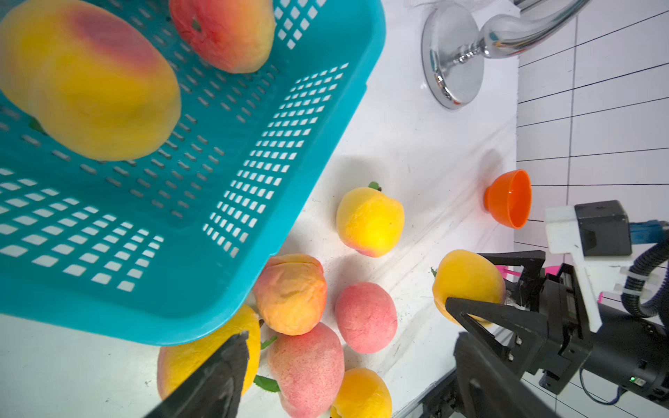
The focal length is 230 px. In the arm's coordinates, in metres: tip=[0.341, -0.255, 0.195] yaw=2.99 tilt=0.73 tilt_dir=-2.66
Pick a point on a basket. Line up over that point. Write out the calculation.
Basket: pixel (145, 314)
Spot straight below the gripper: (244, 253)
Error right in the image: about -0.069 m
Error up in the image: about 0.002 m
Image right, in the arm's axes = (cos(yaw), sin(yaw)) = (cos(2.99), sin(2.99)) = (-0.989, 0.151)
Image up, in the arm's axes = (-sin(yaw), cos(yaw)) = (-0.151, -0.989)
Move = error right * image right + error up * image up = -0.069 * (-0.989, 0.151) + 0.002 * (-0.151, -0.989) = (0.068, -0.012) m
Goal = tip + move = (0.341, -0.255) + (0.068, -0.012) = (0.409, -0.267) m
Distance to move = sqrt(0.068^2 + (-0.012)^2) = 0.069 m
Lined up before the move (within 0.02 m)? 0.069 >= 0.02, so no
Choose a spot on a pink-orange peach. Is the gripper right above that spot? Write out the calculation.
Pink-orange peach: pixel (223, 32)
Spot straight below the gripper: (244, 253)
Error right in the image: about -0.023 m
Error up in the image: about 0.160 m
Image right, in the arm's axes = (cos(yaw), sin(yaw)) = (cos(2.99), sin(2.99)) = (-0.989, 0.151)
Image up, in the arm's axes = (-sin(yaw), cos(yaw)) = (-0.151, -0.989)
Move = error right * image right + error up * image up = -0.023 * (-0.989, 0.151) + 0.160 * (-0.151, -0.989) = (-0.001, -0.162) m
Goal = tip + move = (0.341, -0.255) + (-0.001, -0.162) = (0.340, -0.417) m
Distance to move = sqrt((-0.001)^2 + (-0.162)^2) = 0.162 m
Lined up (within 0.02 m)? 0.162 >= 0.02, so no
